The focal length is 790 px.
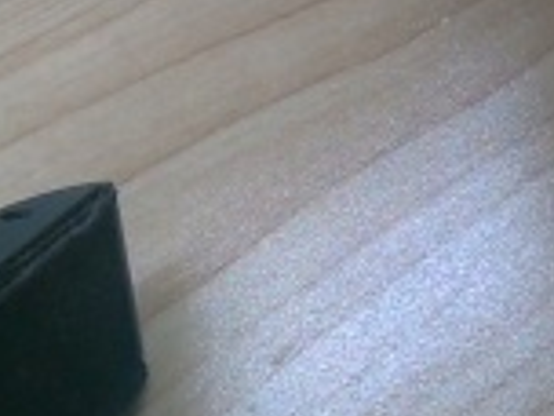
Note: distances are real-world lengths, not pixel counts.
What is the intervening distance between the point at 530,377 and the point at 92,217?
2.07 inches

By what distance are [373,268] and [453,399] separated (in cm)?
2.0

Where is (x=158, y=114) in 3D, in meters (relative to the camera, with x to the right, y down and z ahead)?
(-0.016, -0.013, 0.119)

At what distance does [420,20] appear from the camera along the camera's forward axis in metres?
0.116

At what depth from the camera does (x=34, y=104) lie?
124mm

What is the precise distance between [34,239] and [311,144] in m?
0.044

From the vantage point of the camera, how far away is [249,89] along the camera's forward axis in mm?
118

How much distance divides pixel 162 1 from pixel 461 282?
6.3 centimetres

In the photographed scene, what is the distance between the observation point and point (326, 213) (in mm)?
107

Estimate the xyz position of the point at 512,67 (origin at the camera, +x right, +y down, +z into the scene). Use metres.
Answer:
(0.033, -0.020, 0.110)

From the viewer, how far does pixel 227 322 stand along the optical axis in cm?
10.5

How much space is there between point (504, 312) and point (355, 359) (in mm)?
20

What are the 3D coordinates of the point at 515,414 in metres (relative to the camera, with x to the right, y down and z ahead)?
(0.028, 0.025, 0.092)

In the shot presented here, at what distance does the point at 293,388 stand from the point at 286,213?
0.077ft

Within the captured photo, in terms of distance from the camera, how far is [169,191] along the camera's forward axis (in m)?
0.114

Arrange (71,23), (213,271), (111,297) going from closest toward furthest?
1. (111,297)
2. (213,271)
3. (71,23)

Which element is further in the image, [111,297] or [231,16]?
[231,16]

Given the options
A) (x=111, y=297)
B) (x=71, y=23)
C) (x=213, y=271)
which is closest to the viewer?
(x=111, y=297)

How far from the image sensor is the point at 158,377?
104mm

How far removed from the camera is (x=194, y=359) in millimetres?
104

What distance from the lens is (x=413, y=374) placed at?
97 millimetres

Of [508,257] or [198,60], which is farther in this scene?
[198,60]

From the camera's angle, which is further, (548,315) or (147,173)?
(147,173)
